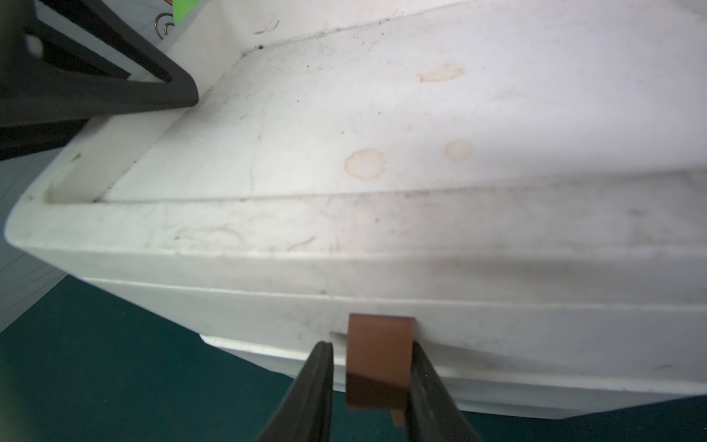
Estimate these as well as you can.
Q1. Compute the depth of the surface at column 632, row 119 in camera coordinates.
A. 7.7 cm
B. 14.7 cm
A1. A.

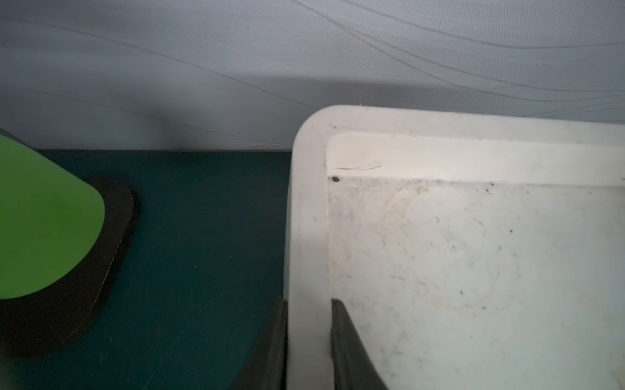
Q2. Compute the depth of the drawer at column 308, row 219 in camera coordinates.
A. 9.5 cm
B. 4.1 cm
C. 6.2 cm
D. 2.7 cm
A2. A.

